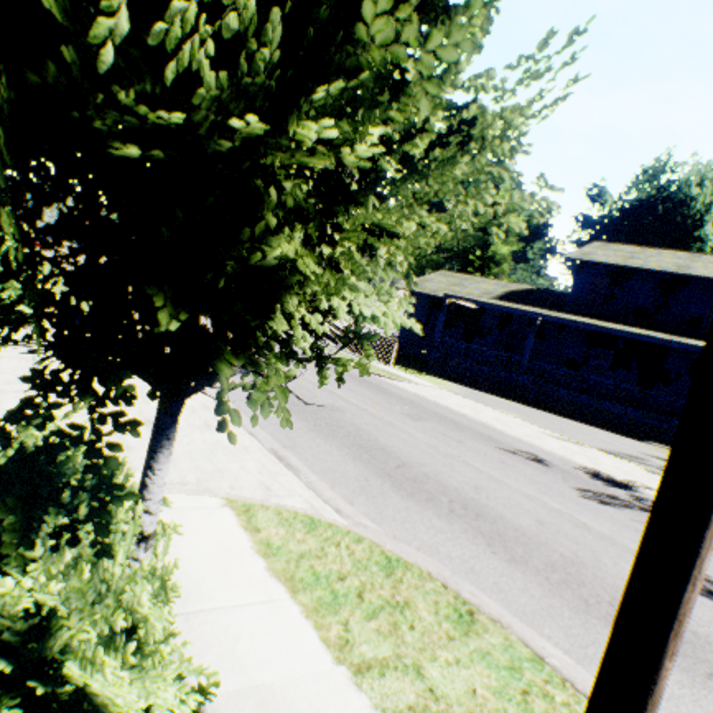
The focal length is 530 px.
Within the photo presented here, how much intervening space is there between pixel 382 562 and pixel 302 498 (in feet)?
5.59

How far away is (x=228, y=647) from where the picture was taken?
3750 millimetres

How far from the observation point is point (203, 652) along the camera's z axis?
11.9 ft

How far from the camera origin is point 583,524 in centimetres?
926

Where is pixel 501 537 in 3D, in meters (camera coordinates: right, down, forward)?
(2.01, 2.55, 7.61)

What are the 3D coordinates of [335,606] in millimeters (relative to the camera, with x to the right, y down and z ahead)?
(-203, 2199, 4638)

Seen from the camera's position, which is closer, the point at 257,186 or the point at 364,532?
the point at 257,186

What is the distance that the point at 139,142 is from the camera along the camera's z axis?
2148mm

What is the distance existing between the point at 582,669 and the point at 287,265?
4.73 m

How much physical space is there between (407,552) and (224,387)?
4.74 m

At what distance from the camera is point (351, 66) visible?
6.15 ft

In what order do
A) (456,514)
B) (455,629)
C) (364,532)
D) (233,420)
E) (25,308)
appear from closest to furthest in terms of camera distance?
(233,420) < (455,629) < (364,532) < (456,514) < (25,308)

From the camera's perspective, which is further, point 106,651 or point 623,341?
point 623,341

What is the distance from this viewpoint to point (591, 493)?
1159 cm

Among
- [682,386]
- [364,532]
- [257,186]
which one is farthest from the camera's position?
[682,386]

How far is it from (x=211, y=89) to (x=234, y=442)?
4.59 ft

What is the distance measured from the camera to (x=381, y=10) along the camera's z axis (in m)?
1.77

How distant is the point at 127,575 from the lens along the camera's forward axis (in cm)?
273

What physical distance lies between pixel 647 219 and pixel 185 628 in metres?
74.2

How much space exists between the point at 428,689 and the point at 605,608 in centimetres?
338

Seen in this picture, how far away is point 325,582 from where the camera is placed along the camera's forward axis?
16.4 feet

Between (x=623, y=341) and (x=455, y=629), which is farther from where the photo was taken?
(x=623, y=341)

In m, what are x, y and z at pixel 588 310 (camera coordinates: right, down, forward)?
(13.05, -2.62, 31.05)
